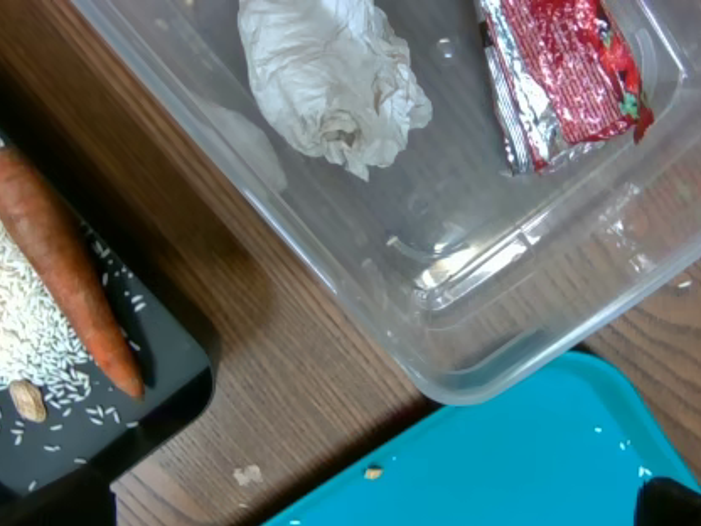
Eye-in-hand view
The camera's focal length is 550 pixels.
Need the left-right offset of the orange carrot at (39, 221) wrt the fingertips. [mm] left 145
